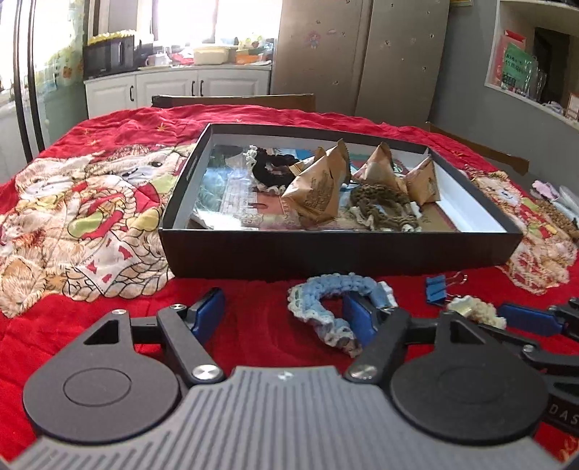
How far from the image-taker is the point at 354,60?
44.55 inches

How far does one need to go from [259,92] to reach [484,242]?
5.362ft

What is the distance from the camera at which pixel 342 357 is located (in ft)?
0.446

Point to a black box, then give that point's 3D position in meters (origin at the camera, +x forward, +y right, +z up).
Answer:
[344, 253], at (0.168, 0.037, -0.015)

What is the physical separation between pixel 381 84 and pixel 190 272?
142.5 cm

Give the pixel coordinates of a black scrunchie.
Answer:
[271,170]

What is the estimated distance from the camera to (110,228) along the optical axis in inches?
7.55

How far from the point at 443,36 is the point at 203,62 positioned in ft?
4.880

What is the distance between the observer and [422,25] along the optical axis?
0.987m

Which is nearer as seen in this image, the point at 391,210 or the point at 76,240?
the point at 76,240

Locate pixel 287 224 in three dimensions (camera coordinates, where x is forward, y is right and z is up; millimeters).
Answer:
(217, 1, 5)

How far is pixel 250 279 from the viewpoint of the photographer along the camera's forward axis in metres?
0.174

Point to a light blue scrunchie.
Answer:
(337, 300)

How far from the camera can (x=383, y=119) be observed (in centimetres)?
131.9

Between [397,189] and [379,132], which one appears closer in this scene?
[397,189]

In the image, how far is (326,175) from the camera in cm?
20.4

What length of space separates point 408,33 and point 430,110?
0.499 meters

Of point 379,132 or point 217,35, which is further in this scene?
point 217,35

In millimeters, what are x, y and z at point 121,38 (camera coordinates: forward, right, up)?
(1180, -1088, 1260)

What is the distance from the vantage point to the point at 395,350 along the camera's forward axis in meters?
0.071

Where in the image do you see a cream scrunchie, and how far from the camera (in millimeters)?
(474, 311), 150 millimeters
